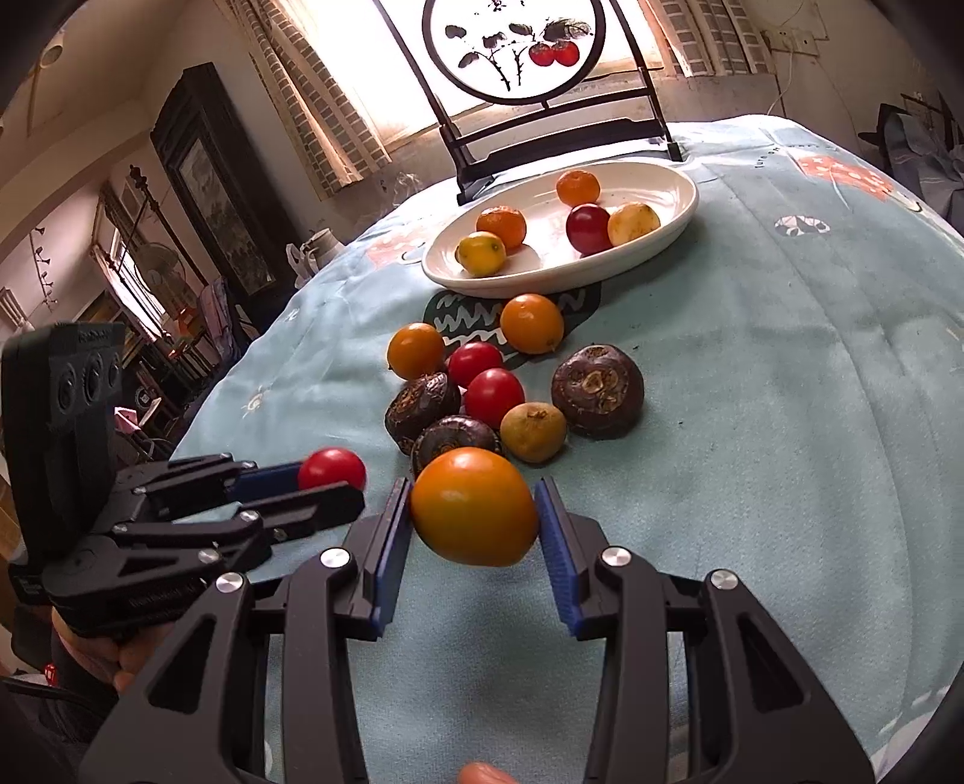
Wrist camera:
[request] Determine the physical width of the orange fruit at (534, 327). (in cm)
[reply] around 3.7 cm
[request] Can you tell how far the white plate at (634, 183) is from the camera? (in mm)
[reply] around 312 mm
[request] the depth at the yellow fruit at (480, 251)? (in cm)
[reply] around 27.8 cm
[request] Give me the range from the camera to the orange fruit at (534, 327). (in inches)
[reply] around 7.9 in
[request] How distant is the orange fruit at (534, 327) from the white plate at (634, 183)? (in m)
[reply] around 0.248 m
